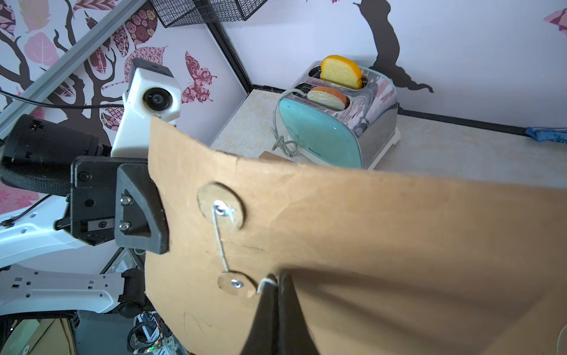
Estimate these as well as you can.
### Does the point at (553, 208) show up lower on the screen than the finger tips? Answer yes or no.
No

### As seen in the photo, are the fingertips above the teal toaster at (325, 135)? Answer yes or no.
No

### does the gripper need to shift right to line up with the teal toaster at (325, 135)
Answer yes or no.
Yes

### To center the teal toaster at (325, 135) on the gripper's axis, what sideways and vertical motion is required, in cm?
10.6 right, 4.3 down

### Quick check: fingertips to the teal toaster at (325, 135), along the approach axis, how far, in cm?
36.9

